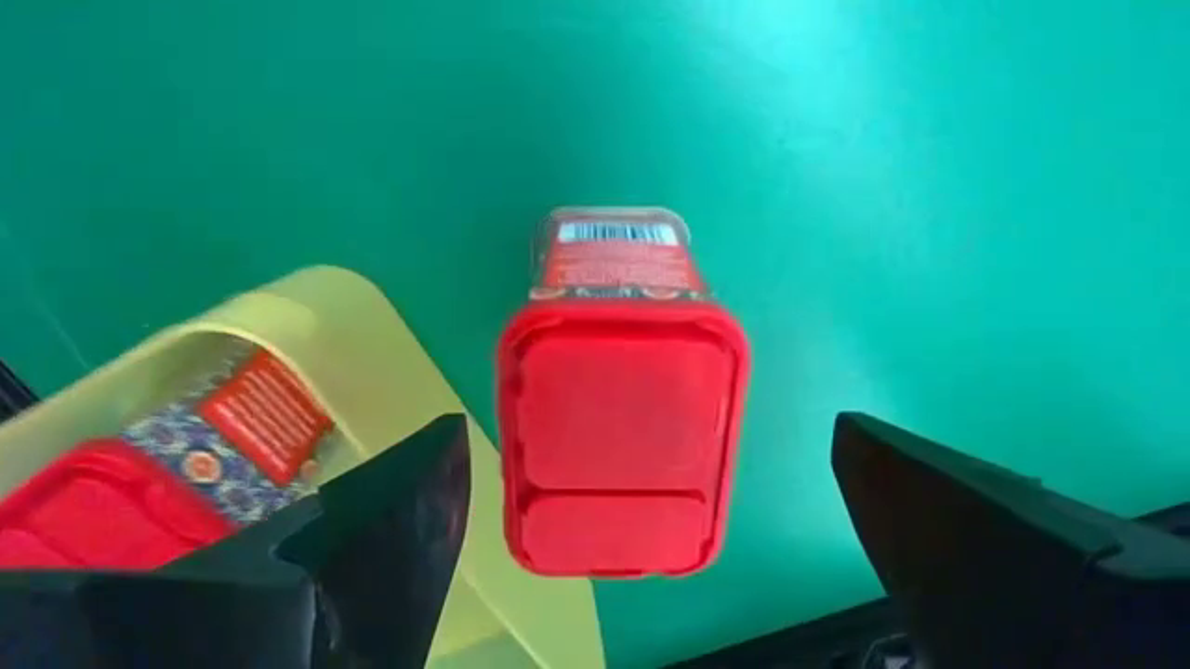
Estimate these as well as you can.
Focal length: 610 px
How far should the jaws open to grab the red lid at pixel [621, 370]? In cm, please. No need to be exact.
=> 5 centimeters
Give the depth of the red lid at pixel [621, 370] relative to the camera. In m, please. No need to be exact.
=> 0.12 meters
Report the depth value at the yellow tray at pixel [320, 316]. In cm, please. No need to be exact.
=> 15 centimeters
